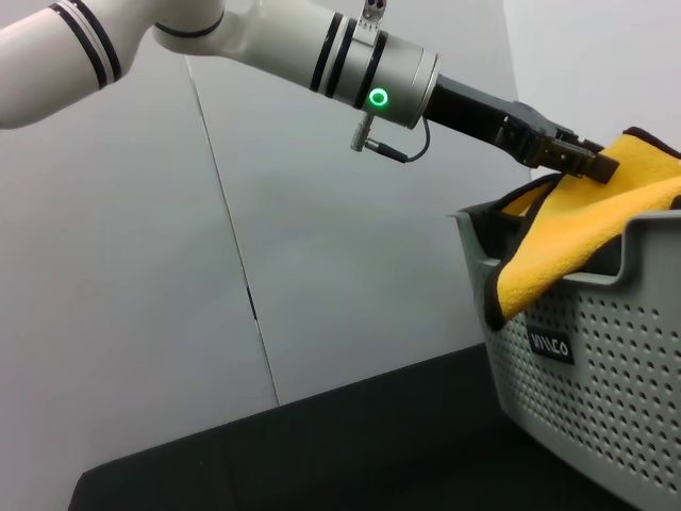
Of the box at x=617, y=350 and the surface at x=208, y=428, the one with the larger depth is the surface at x=208, y=428.
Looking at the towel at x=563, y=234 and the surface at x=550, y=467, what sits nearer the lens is the towel at x=563, y=234.
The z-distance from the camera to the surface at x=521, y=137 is 17.9in.
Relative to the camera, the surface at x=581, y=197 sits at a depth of 18.1in.
